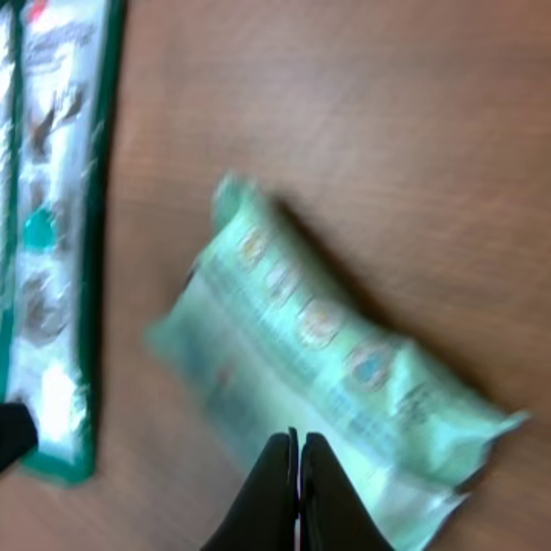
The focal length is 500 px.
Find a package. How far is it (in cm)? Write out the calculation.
Location: (283, 361)
Edge pixels: (192, 276), (458, 503)
Size in pixels = sqrt((458 - 192)^2 + (503 - 276)^2) = 350 px
Actual size ≈ 11.2 cm
Distance = focal length * actual size / size in pixels = 500 * 11.2 / 350 = 16.0 cm
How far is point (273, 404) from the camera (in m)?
0.161
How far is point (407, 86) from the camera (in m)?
0.158
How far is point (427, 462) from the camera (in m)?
0.137
